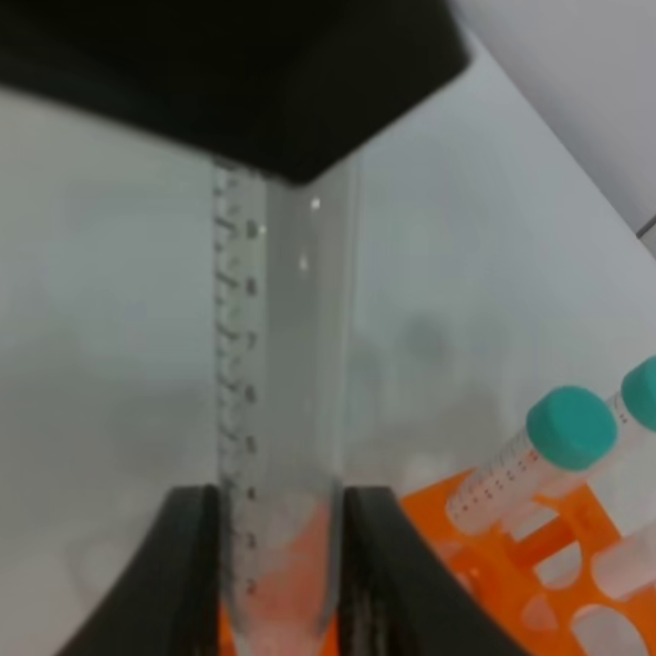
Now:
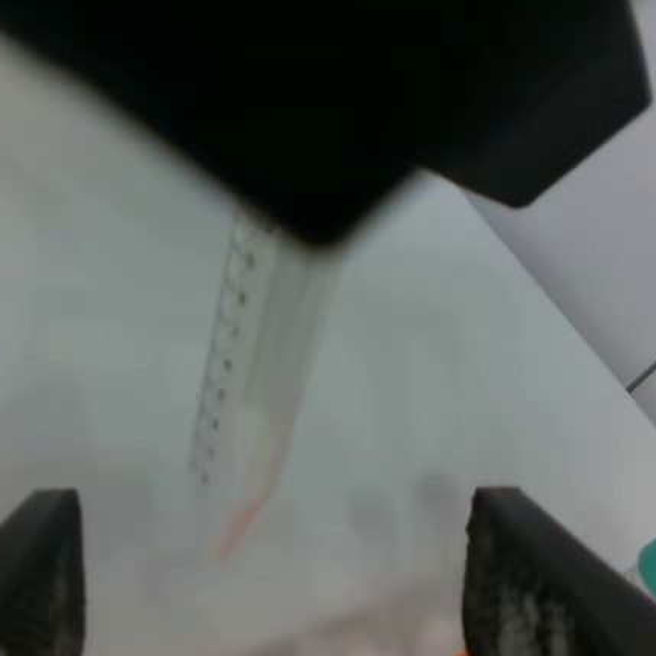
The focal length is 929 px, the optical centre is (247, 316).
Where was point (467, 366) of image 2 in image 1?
[465, 208]
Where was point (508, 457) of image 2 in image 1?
[504, 301]
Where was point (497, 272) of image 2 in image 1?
[504, 111]
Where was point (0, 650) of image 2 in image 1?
on the gripper
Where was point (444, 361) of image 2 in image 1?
[440, 203]
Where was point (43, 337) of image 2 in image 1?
[7, 171]
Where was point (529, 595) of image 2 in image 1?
on the gripper
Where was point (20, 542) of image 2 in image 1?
on the gripper
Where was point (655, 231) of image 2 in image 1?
out of view
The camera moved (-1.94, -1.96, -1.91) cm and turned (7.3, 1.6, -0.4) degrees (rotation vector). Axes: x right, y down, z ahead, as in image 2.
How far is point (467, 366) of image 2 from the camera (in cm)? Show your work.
Match in image 1: (465, 208)
Lens distortion: small
Without the rotation = (465, 208) rotated by (-7.3, -1.6, 0.4) degrees = (437, 329)
Parallax in y = 329 - 366 = -37 px
Pixels from centre = 329 - 316 = 13 px
Depth = (focal length · move down - pixels from centre · move ahead) / parallax = (929 · (-1.96) - 13 · (-1.91)) / (-37) = (-1820.84 - (-24.83)) / (-37) = -1796.01 / (-37) = 48.5 cm
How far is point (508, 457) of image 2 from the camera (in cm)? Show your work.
Match in image 1: (504, 301)
Lens distortion: small
Without the rotation = (504, 301) rotated by (-7.3, -1.6, 0.4) degrees = (477, 421)
Parallax in y = 421 - 457 = -36 px
Pixels from centre = 421 - 316 = 105 px
Depth = (focal length · move down - pixels from centre · move ahead) / parallax = (929 · (-1.96) - 105 · (-1.91)) / (-36) = (-1820.84 - (-200.55)) / (-36) = -1620.29 / (-36) = 45.0 cm
